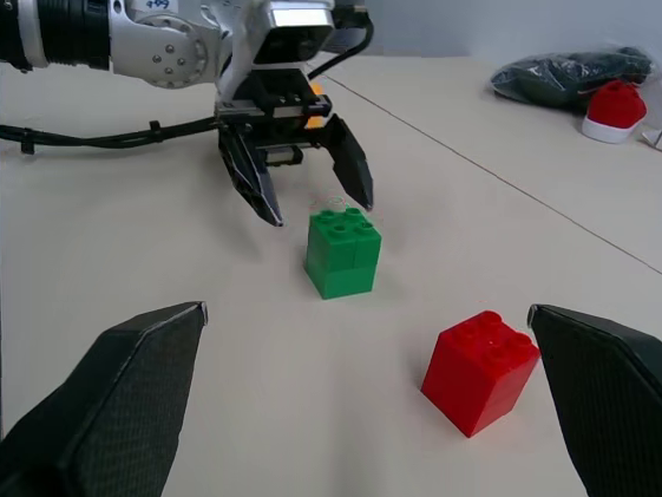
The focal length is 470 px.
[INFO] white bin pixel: Not in this picture
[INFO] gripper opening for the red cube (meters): 0.047
